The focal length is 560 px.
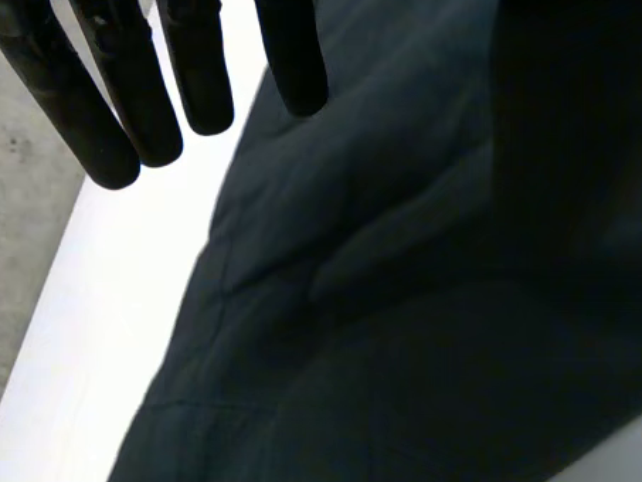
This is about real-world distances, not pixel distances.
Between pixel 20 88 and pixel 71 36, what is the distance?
0.104 meters

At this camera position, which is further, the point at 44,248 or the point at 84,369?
the point at 44,248

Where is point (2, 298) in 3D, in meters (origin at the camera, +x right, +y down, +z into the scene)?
(-0.289, 0.052, 0.482)

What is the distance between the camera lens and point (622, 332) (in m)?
0.152

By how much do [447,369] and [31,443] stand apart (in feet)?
1.081

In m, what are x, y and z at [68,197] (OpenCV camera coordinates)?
(-0.260, -0.045, 0.555)

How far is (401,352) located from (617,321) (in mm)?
65

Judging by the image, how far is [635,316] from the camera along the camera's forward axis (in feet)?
0.495

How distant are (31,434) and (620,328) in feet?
1.251

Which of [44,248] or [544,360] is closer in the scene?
[544,360]

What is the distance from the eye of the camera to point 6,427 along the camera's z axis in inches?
16.43

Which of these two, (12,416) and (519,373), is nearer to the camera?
(519,373)

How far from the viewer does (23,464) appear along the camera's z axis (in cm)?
36.8

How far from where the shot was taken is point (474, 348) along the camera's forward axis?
0.570ft

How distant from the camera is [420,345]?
18.5 cm

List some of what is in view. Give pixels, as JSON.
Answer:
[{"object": "cloth", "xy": [420, 321]}]

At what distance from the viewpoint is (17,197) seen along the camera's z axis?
0.517 metres

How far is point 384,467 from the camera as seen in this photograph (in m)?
0.176
